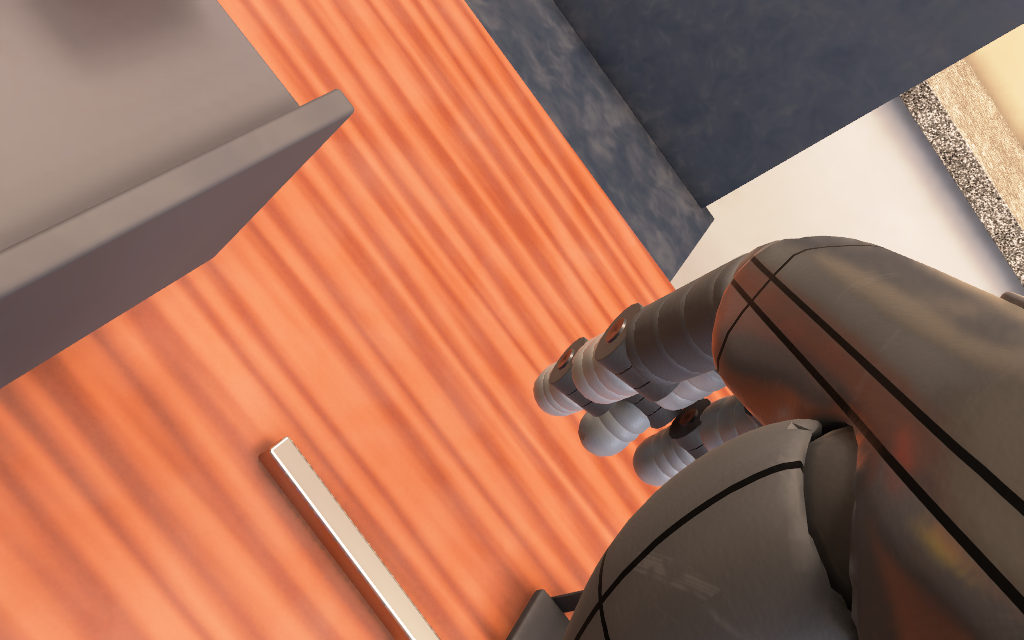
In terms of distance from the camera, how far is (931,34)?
3.612 feet

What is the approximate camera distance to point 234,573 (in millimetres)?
379

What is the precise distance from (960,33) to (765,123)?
27.8 cm

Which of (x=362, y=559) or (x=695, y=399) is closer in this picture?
(x=695, y=399)

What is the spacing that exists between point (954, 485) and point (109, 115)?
24.8 cm

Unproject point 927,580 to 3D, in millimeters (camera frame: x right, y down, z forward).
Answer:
(29, 18, 58)

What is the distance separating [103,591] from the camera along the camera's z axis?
34.2 centimetres

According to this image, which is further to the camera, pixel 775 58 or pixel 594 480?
pixel 775 58

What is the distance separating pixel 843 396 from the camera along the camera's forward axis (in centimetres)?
7.8

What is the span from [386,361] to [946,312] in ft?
1.38

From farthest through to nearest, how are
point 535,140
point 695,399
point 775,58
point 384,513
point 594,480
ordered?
point 775,58
point 535,140
point 594,480
point 384,513
point 695,399

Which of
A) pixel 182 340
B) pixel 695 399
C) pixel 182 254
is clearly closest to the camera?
pixel 695 399

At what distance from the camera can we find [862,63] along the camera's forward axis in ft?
3.80

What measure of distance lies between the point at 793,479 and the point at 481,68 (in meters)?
0.61

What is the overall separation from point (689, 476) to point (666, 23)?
128.2 cm

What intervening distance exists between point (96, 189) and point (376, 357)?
254 mm

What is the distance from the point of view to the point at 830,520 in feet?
0.23

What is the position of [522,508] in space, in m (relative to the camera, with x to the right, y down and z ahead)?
(0.006, 0.114, 0.507)

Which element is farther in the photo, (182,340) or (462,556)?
(462,556)

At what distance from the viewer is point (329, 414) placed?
443 millimetres

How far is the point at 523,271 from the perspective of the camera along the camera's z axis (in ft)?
1.94

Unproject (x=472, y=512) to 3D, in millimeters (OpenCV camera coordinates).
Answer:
(-23, 111, 481)

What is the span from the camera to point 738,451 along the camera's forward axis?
8.0 cm
